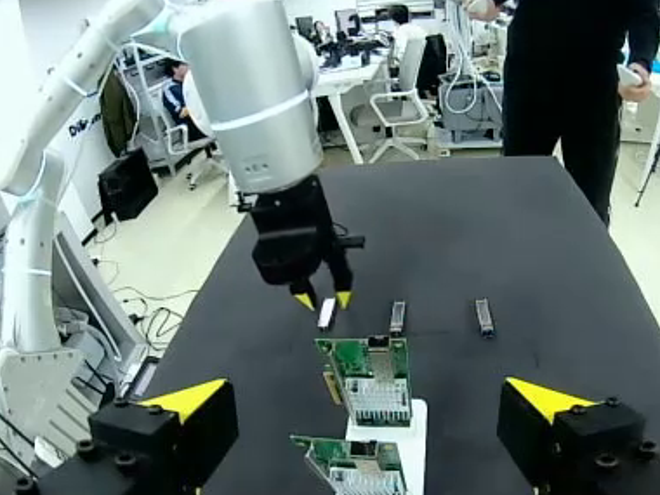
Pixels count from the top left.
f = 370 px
I want to know how far the spot at pixel (403, 89) is from the spot at pixel (655, 176). Report lengths in m. Tell me briefly.
Around 1.95 meters, point to point.
How far is the spot at pixel (92, 129) from me, looking through this camera? Report lengths in m. Answer in a sentence.
The spot at pixel (92, 129) sits about 3.01 meters away.
Which sits in front relative to the camera, the spot at pixel (115, 221) or the spot at pixel (598, 436)? Tell me briefly.
Going with the spot at pixel (598, 436).
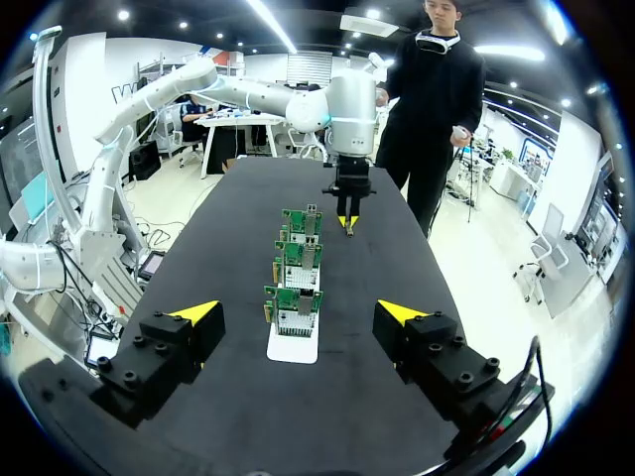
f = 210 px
I want to know how far the boards at (298, 268) is from the spot at pixel (313, 396). Report lengths in m. Tell me briefly.
Around 0.20 meters, point to point.
How far is the spot at pixel (163, 155) from me, looking through this camera? Report lengths in m. Answer in a sentence.
The spot at pixel (163, 155) sits about 3.19 meters away.
Which sits in front relative to the camera, the boards at (298, 268) or the spot at pixel (380, 207)? Tell me briefly.
Going with the boards at (298, 268).
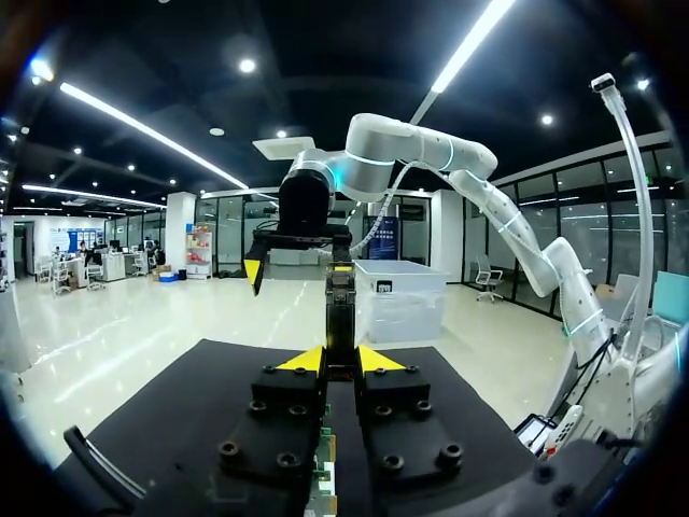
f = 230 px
I want to know how far the module at (341, 307) is from the spot at pixel (177, 282). Report lengths in m. Tell me briefly.
Around 6.13 meters, point to point.
How far is the spot at pixel (221, 403) from me, looking through this camera? Report lengths in m. Answer in a sentence.
The spot at pixel (221, 403) sits about 0.31 meters away.
Which sits in front relative to the camera, the module at (341, 307) or the spot at pixel (360, 228)? Tell me briefly.
Going with the module at (341, 307).
